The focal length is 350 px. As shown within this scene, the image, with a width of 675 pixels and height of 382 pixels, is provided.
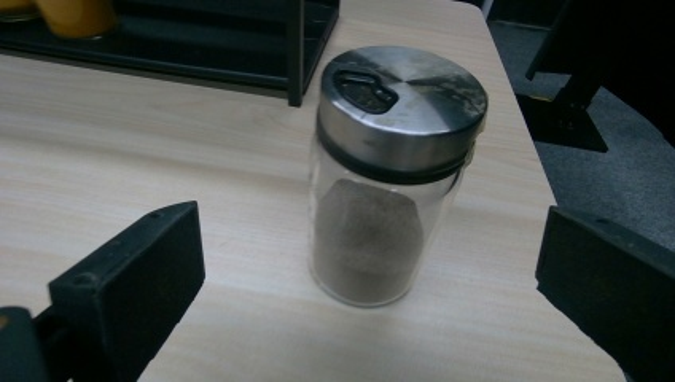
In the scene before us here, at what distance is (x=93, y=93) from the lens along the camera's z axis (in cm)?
36.1

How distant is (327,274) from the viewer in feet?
0.694

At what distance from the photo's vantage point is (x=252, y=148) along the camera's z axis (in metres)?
0.320

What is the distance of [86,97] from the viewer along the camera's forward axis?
35.4cm

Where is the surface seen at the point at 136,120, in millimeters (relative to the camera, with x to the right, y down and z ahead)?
(-196, -69, 336)

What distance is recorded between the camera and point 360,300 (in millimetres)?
215

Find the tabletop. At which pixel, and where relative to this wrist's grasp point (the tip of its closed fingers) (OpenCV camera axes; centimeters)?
(161, 152), offset (-16.6, -4.1, 19.7)

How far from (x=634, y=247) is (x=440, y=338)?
0.524 ft

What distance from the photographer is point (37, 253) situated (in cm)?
23.0

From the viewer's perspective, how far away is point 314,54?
1.327 ft

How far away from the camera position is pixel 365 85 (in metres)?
0.153

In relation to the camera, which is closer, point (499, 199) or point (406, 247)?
point (406, 247)

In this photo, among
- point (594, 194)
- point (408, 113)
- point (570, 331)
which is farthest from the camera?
point (594, 194)

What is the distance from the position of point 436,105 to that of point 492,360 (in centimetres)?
15.8

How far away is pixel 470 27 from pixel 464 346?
1.680 feet

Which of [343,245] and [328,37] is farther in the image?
[328,37]

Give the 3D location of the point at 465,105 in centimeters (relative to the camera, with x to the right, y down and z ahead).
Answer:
(5.5, -3.6, 14.8)

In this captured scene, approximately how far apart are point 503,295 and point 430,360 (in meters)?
0.073
